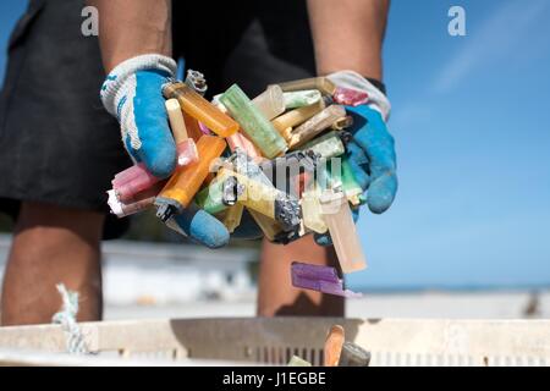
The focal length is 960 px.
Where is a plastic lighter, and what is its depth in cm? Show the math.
Position in the image: (188, 179)
Endpoints: (159, 216), (219, 138)
Size in pixels = √((219 − 159)² + (216 − 138)²) = 98 px
True size ≈ 7.9 cm
Depth = focal length × true size ÷ size in pixels = 960 × 7.9 ÷ 98 = 77.4 cm
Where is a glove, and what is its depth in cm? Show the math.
Position in the image: (154, 132)
Endpoints: (125, 61), (210, 247)
Size in pixels = √((210 − 125)² + (247 − 61)²) = 205 px
True size ≈ 16.4 cm
Depth = focal length × true size ÷ size in pixels = 960 × 16.4 ÷ 205 = 76.8 cm
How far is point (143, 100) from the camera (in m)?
0.77
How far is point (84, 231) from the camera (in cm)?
108.2
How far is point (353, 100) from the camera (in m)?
0.88
